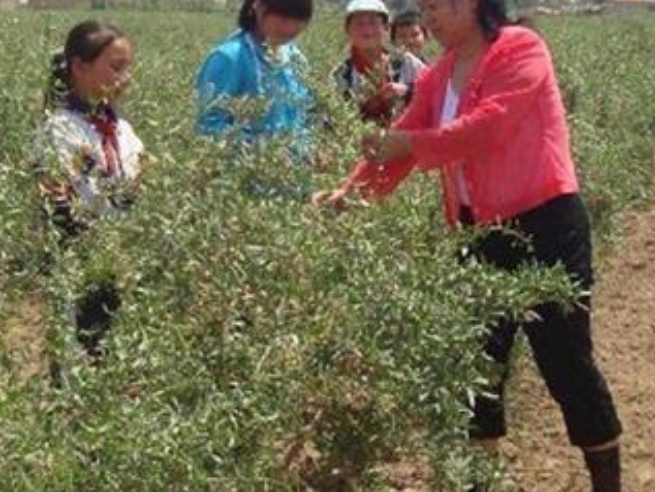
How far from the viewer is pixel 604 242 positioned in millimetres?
9426

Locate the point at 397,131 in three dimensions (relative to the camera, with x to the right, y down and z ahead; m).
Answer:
(0.20, -0.33, 4.64)

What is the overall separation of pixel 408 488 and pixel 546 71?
1.77 metres

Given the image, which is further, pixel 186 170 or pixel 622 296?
pixel 622 296

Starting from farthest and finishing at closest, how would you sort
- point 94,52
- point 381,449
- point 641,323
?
point 641,323 > point 94,52 > point 381,449

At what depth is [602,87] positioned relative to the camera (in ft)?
49.7

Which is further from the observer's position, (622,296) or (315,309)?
(622,296)

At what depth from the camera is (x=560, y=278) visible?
4272 millimetres

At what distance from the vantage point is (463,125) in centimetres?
468

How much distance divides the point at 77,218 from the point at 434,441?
1.11 metres

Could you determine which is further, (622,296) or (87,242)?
(622,296)

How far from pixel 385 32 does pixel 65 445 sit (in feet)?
11.7

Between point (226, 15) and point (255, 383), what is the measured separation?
41819mm

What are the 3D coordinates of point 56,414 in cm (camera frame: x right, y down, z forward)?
(-55, 34, 322)

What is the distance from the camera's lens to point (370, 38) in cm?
626

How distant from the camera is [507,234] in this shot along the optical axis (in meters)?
4.95

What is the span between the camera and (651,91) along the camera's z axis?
1627cm

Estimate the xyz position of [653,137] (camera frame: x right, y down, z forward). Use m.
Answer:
(3.16, -1.06, 15.65)

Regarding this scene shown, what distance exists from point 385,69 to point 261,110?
1.74 meters

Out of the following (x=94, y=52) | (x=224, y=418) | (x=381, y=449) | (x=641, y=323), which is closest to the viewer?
(x=224, y=418)

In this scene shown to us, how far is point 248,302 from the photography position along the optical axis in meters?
3.79

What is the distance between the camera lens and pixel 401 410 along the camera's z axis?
3954 millimetres

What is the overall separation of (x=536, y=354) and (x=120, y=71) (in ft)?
5.26
